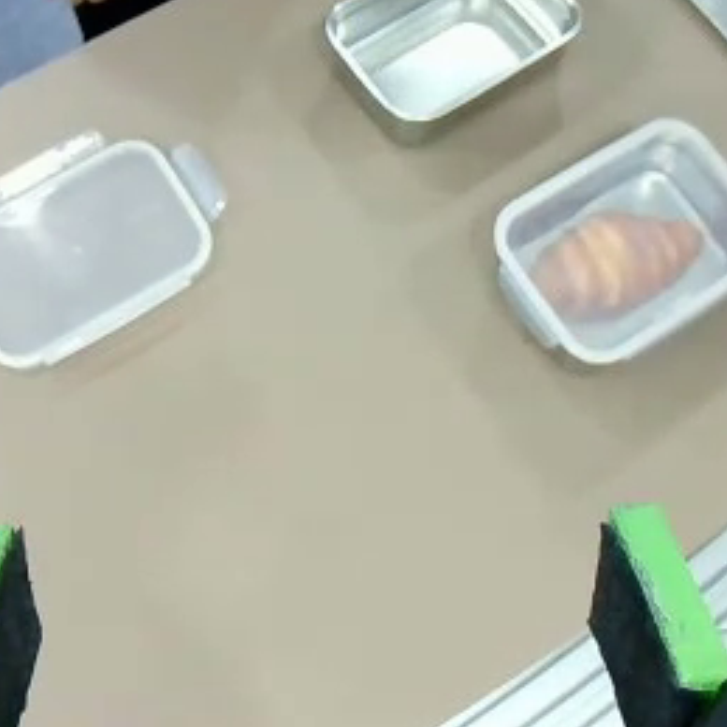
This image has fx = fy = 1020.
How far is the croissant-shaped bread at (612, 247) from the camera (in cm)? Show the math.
Actual size: about 7.2 cm
Edges: (597, 217), (639, 302)
Apparent size = sqrt((639 - 597)^2 + (302 - 217)^2) = 95 px
Depth = focal length * actual size / apparent size = 1020 * 7.2 / 95 = 77.3 cm
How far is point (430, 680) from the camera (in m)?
0.632
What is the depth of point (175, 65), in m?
0.820
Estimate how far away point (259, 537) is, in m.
0.672
